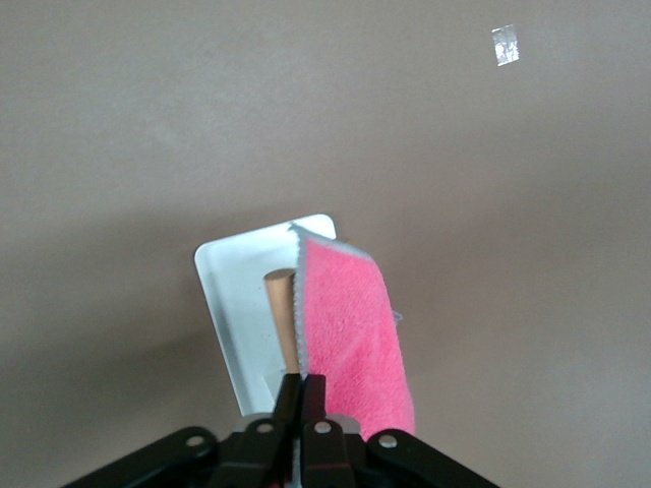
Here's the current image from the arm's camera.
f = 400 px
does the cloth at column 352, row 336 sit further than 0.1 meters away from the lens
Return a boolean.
True
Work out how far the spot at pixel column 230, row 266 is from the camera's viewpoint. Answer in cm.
Looks like 28.6 centimeters.
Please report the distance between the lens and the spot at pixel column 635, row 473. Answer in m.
That's 0.529 meters.
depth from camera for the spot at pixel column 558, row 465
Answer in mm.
The spot at pixel column 558, row 465 sits about 469 millimeters away.
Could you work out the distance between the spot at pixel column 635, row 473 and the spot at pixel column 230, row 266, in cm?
It comes to 61.4 centimeters.
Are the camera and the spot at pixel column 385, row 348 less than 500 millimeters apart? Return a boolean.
True
